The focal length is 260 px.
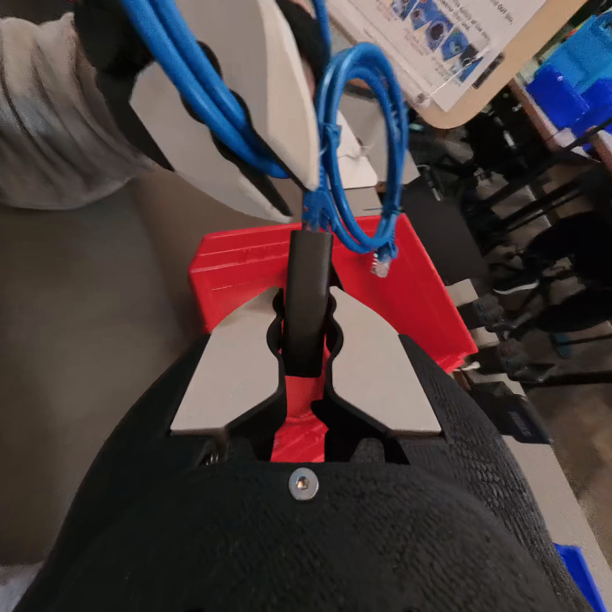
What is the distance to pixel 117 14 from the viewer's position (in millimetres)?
103

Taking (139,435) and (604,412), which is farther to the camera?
(604,412)

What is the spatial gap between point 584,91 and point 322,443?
7.250 feet

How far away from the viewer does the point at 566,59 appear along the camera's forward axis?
1347 millimetres

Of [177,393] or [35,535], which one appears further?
[35,535]

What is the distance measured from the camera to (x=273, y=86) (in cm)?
8.0

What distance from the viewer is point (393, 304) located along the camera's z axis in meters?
0.411

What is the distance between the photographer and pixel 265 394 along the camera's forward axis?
7.2 cm

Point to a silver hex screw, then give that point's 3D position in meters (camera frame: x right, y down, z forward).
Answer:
[303,484], at (0.000, 0.036, 0.052)

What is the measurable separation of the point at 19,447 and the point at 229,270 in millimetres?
228

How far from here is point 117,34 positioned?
105mm

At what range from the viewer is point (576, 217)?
1408mm

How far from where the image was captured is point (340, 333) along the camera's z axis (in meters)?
0.095

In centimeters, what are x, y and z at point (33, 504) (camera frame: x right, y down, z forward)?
(-21.2, 15.5, 20.0)

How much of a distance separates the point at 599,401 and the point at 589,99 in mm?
2148

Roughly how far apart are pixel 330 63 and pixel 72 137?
0.269 meters

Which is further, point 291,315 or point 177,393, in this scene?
point 291,315

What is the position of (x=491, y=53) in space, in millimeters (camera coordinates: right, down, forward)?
(244, -332, 338)
